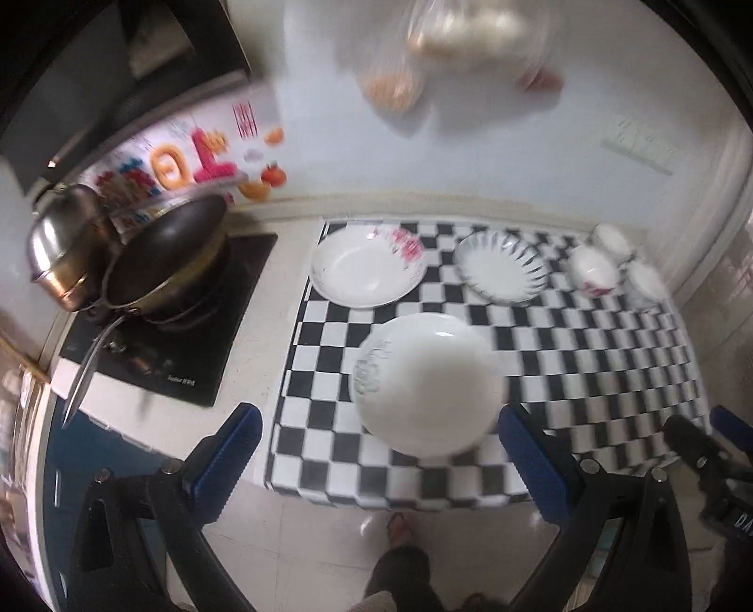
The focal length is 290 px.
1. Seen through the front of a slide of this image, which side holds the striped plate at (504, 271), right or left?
Right.
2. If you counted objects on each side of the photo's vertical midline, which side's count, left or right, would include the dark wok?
Left.
